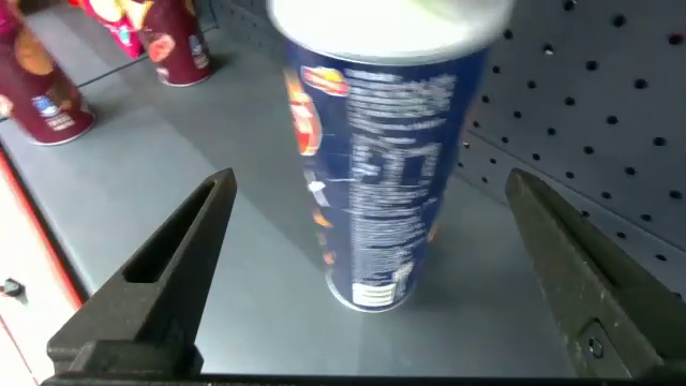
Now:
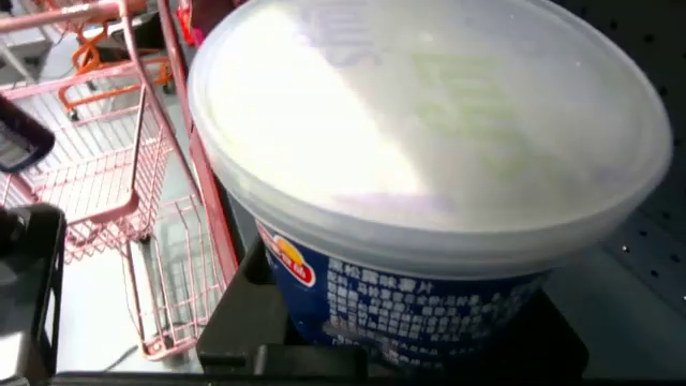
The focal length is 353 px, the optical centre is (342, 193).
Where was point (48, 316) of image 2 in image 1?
out of view
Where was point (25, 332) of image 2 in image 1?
out of view
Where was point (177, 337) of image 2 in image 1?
out of view
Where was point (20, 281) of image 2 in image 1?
out of view
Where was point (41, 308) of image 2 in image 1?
out of view
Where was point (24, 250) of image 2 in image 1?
out of view
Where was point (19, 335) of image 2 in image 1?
out of view
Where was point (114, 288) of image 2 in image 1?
out of view
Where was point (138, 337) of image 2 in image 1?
out of view
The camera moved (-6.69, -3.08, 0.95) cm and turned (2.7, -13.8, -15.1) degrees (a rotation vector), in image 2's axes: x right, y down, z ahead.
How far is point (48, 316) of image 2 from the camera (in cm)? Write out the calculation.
Same point in image 1: out of view, so can't triangulate
Depth by eye ≈ 42.3 cm
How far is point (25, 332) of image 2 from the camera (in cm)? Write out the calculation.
Same point in image 1: out of view, so can't triangulate
Depth by eye ≈ 39.6 cm
